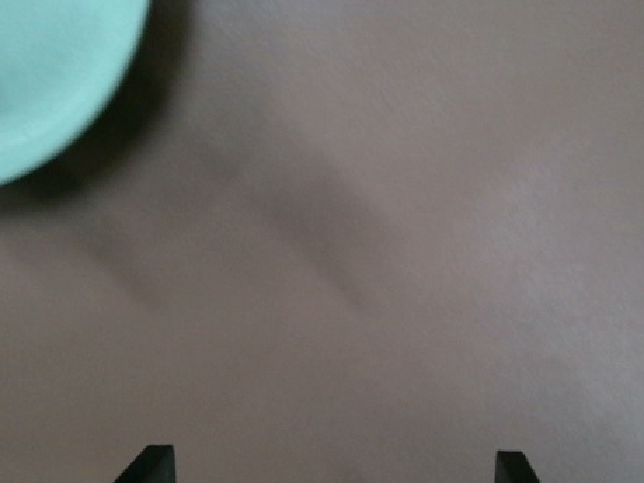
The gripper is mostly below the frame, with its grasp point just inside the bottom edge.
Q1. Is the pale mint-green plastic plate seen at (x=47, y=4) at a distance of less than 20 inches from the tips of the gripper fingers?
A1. yep

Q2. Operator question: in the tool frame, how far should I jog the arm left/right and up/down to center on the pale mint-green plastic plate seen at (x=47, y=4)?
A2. 4.8 inches left / 6.5 inches up

